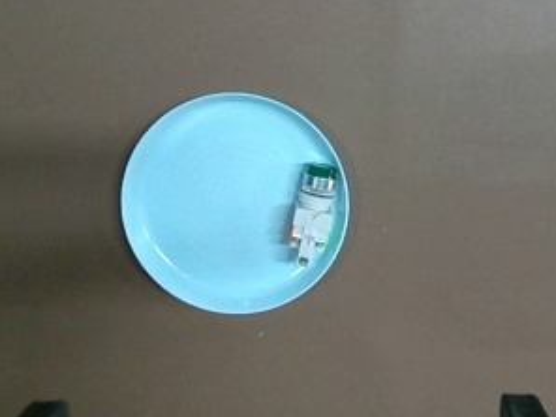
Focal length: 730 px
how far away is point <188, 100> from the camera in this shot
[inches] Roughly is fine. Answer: I'd say 23 inches.
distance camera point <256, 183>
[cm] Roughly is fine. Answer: Estimated at 61 centimetres.
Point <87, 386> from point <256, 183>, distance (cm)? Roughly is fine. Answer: Close to 23 centimetres.
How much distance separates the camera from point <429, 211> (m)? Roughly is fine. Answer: About 0.61 metres.
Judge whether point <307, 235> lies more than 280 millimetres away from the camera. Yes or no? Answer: yes
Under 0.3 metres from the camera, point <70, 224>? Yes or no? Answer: no
